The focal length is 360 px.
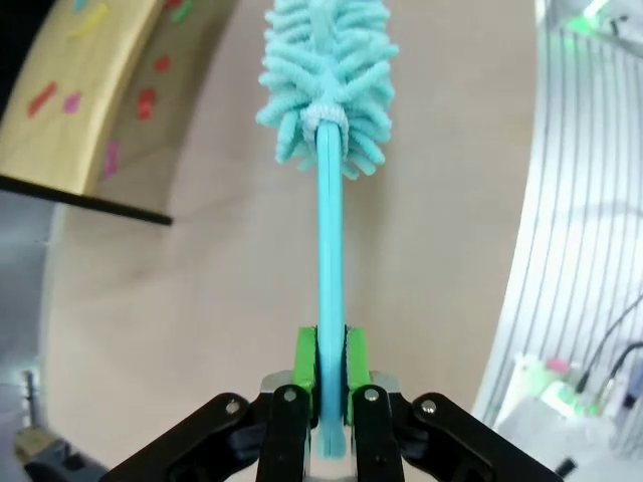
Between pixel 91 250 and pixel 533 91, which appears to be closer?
pixel 533 91

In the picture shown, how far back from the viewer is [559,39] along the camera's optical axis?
491 mm

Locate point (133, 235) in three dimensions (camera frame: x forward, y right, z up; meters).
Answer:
(0.427, -0.249, 0.016)

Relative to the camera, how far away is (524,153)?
1.198 ft

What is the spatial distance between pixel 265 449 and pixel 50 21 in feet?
1.677

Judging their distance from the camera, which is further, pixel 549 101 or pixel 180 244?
pixel 549 101

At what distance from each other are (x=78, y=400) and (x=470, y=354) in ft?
1.796

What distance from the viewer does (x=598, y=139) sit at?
47.9 centimetres

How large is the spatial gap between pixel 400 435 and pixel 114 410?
19.17 inches

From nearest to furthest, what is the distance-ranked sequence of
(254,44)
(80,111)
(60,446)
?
(80,111)
(254,44)
(60,446)

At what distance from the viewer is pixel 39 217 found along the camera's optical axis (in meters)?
1.535

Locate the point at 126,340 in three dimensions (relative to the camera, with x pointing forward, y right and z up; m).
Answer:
(0.420, -0.263, -0.123)

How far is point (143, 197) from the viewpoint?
42.8cm

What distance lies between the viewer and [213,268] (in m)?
0.408

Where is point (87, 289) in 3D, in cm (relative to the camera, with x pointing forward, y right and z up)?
(43.4, -33.4, -5.9)

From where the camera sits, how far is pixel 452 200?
0.374 m

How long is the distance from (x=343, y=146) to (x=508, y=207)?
28.7cm

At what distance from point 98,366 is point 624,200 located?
864 millimetres

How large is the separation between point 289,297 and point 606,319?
503 millimetres

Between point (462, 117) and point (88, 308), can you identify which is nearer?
point (462, 117)

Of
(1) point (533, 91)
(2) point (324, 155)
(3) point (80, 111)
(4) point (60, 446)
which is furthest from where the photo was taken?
(4) point (60, 446)

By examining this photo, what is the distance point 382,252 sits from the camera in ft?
1.254

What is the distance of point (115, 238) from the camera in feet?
1.416
